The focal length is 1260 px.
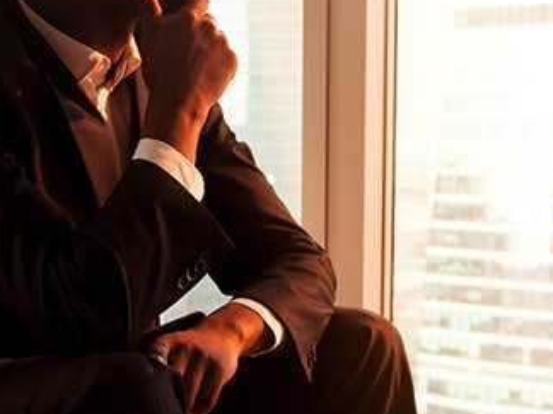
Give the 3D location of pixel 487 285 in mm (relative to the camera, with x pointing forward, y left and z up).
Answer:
(1916, -325, -120)

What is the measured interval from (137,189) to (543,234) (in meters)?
0.96

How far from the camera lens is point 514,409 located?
6.32 ft

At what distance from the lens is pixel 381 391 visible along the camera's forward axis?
1.20m

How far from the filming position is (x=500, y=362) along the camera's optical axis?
6.30 feet

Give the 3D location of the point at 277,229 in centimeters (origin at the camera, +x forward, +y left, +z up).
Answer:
(128, 0, -2)

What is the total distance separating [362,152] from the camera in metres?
1.83

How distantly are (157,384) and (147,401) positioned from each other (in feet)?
0.06

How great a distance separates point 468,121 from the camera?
74.3 inches

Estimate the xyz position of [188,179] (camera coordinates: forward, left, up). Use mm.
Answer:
(1092, 74, 24)

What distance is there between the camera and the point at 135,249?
1.04m

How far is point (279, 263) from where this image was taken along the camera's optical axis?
1.24 meters

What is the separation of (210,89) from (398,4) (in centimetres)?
83

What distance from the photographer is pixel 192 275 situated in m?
1.23

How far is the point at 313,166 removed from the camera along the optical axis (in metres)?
1.85
